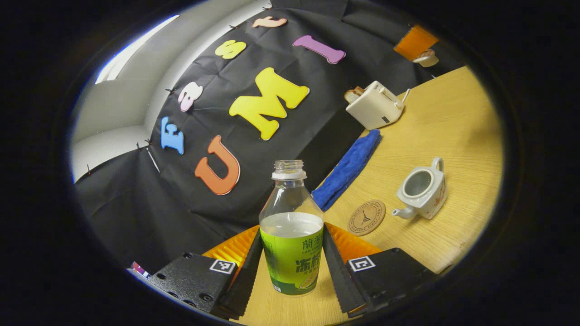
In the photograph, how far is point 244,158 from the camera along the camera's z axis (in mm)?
644

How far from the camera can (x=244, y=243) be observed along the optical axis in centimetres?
9.5

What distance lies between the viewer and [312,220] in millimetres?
102

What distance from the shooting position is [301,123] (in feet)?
1.916

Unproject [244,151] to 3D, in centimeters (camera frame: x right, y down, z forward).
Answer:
(-21.1, -7.4, 64.2)

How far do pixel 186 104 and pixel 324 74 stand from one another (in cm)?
83.2

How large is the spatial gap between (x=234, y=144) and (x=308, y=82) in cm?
47.4

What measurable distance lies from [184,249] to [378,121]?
1.098m

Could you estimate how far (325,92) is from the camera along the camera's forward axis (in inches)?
21.43

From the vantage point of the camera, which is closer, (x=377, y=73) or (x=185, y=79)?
(x=377, y=73)

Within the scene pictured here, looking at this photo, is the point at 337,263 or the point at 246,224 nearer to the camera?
the point at 337,263

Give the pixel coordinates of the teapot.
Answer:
[422, 189]

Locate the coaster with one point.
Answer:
[366,217]

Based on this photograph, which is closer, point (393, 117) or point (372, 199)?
point (372, 199)

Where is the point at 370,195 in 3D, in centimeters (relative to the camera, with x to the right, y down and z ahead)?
(18.2, 7.6, 28.3)

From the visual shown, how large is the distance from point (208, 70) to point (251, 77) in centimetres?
36.3

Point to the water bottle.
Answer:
(291, 235)

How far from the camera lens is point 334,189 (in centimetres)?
43.1

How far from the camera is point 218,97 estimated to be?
24.57 inches

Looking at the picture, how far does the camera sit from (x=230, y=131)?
2.121 ft
